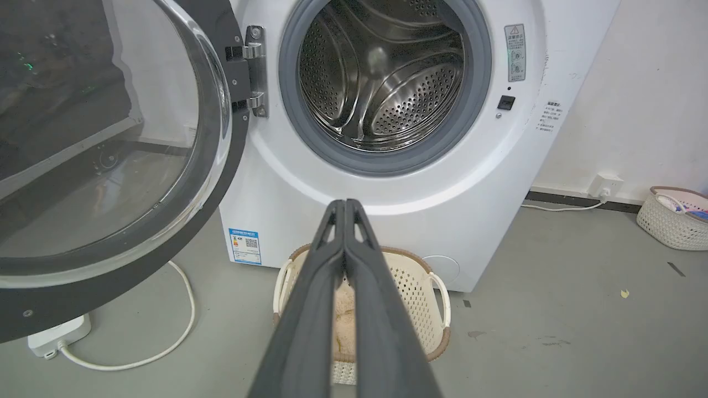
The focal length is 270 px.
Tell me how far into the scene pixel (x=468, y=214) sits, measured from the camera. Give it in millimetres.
Roughly 543 millimetres.
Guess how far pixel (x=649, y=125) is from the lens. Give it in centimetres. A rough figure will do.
Roughly 95 centimetres.
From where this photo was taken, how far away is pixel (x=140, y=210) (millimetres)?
Roughly 334 millimetres.
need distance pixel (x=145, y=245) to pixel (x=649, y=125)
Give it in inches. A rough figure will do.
Roughly 60 inches.
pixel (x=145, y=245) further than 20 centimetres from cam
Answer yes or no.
Yes.
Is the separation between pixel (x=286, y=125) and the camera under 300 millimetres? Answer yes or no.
No.
